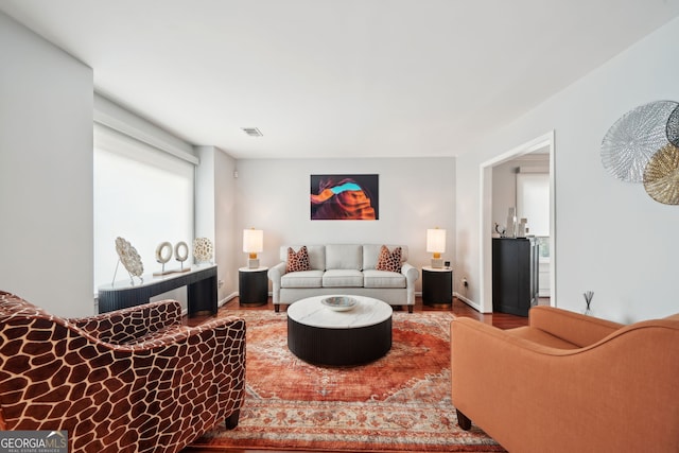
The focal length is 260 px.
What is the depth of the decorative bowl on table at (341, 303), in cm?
260.7
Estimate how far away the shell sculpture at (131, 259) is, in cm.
239.3
